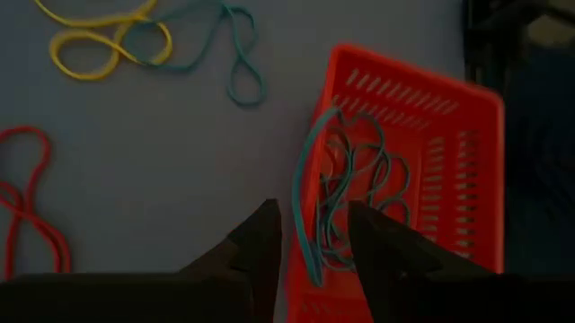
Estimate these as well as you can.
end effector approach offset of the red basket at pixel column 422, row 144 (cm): 11
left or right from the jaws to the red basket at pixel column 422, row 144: right
